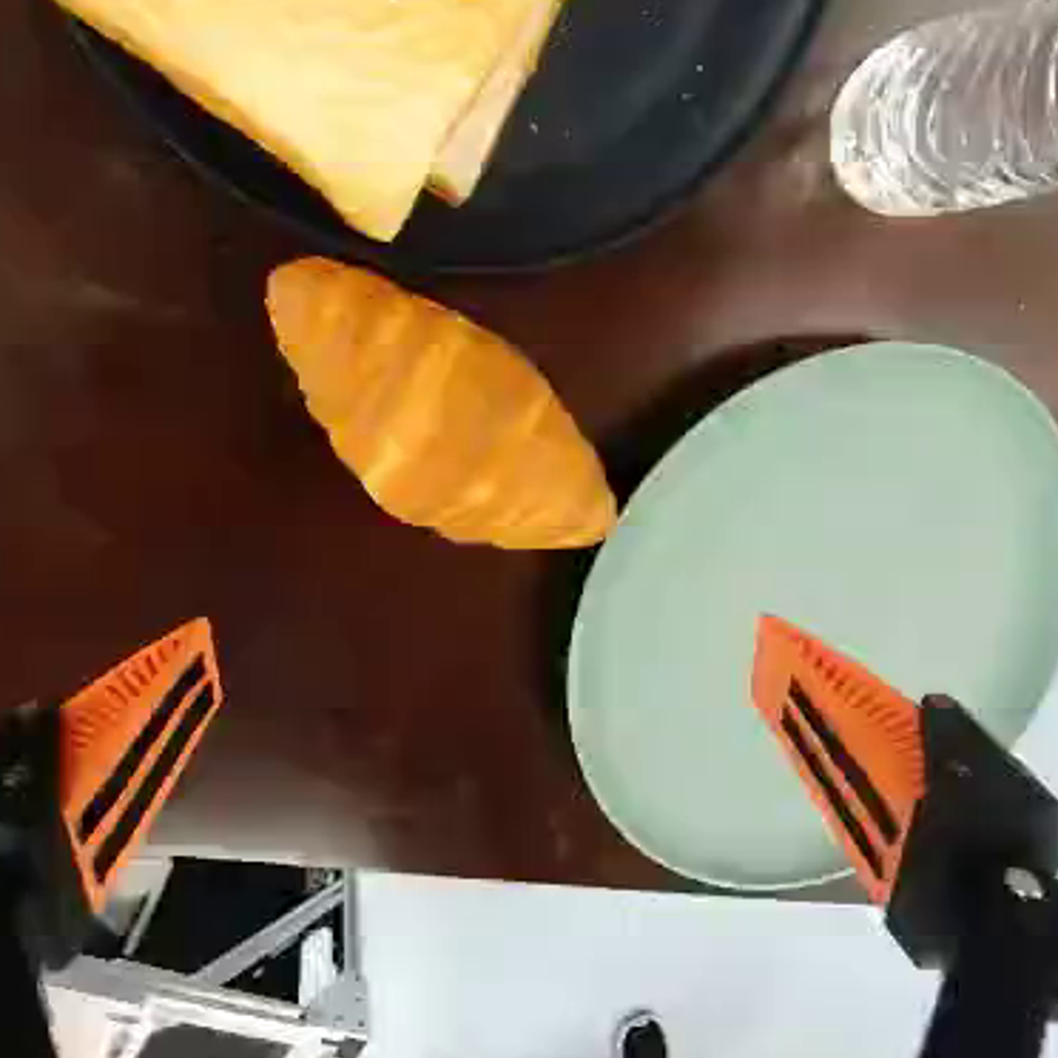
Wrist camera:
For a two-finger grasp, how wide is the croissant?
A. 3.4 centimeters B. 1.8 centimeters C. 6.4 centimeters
C
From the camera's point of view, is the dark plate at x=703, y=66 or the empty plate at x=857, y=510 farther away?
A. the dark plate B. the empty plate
B
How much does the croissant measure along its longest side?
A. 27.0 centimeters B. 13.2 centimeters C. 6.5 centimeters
B
